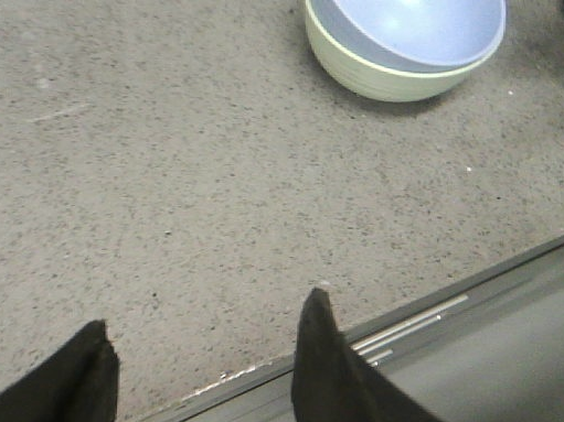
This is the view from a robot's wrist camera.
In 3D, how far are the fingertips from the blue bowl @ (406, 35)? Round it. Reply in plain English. The separation between the fingertips and the blue bowl @ (406, 35) measures 38 cm.
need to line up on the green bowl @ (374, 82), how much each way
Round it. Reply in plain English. Relative to where the gripper currently aims, the green bowl @ (374, 82) lies 10 cm to the right and 5 cm up.
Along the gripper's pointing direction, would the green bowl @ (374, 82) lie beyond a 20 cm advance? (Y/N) Y.
